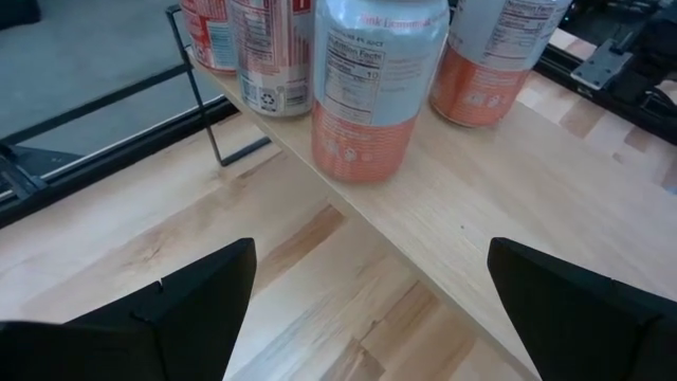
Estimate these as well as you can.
Please identify which of the surface at (296, 129) and the surface at (170, 188) is nearest the camera. Reply in plain English.
Comparing the surface at (296, 129) with the surface at (170, 188), the nearer to the camera is the surface at (296, 129).
Camera distance of the surface at (583, 155)? Answer in centimetres. Reply in plain English.
By my estimate, the surface at (583, 155) is 26.8 cm from the camera.
How far is the surface at (108, 298) to the surface at (414, 167)? Answer in centimetres. Reply in plain English.
The direct distance between the surface at (108, 298) and the surface at (414, 167) works out to 29.1 cm.
Out of the surface at (478, 316) and the surface at (414, 167), which one is the farther away? Reply in plain English.
Between the surface at (478, 316) and the surface at (414, 167), the one lying at greater depth is the surface at (414, 167).
